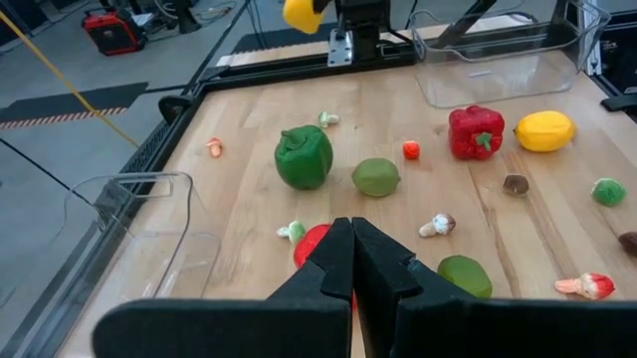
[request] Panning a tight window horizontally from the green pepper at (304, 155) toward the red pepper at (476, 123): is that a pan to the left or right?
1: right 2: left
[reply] 1
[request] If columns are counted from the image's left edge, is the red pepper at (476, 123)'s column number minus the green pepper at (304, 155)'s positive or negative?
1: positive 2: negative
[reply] 1
